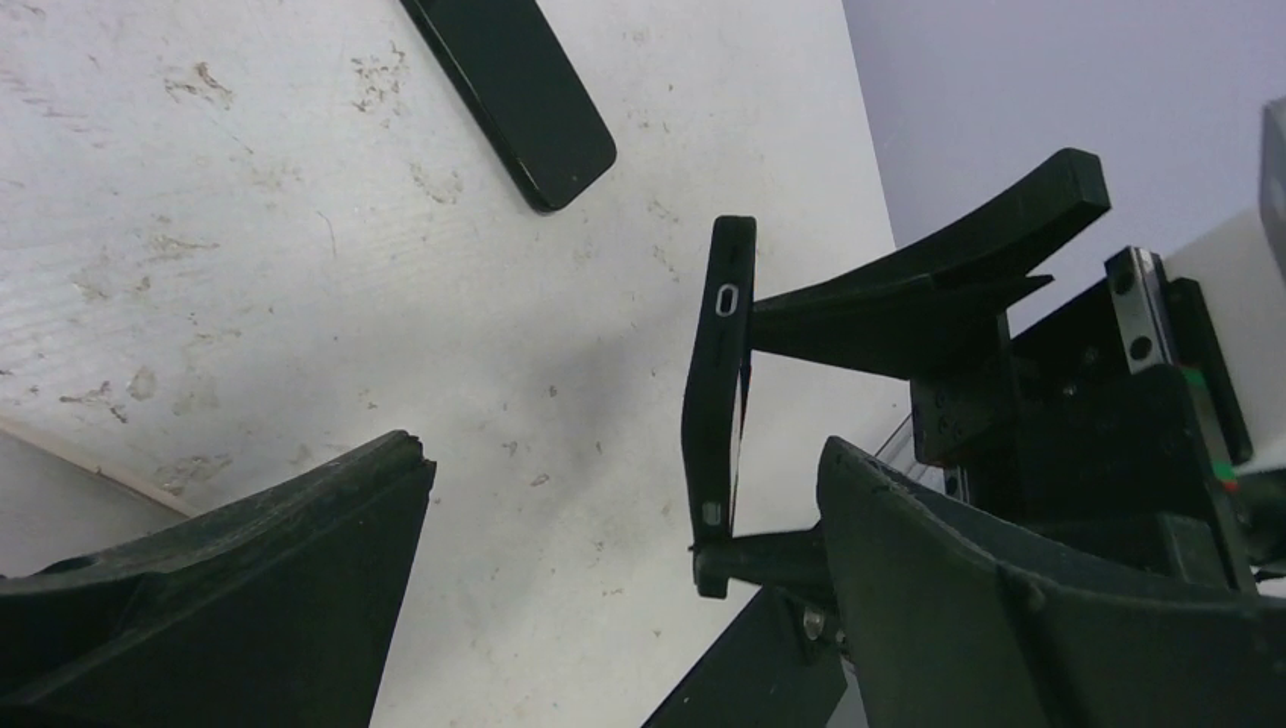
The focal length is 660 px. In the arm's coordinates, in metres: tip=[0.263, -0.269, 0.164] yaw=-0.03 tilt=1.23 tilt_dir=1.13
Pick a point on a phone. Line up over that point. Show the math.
Phone: at (489, 37)
Going straight down, the gripper lands at: (333, 458)
Gap right in the picture ≈ 0.049 m
Gap up in the picture ≈ 0.199 m
Picture right, in the arm's axes = (cos(yaw), sin(yaw)) = (cos(-0.03), sin(-0.03)) = (1.000, -0.030)
Picture up, in the arm's axes = (-sin(yaw), cos(yaw)) = (0.030, 1.000)
Move = gap right * picture right + gap up * picture up = 0.049 * (1.000, -0.030) + 0.199 * (0.030, 1.000) = (0.055, 0.198) m
Goal = tip + move = (0.263, -0.269) + (0.055, 0.198) = (0.318, -0.071) m
Distance to move = sqrt(0.055^2 + 0.198^2) = 0.205 m
Lined up before the move (within 0.02 m)? 0.205 >= 0.02, so no
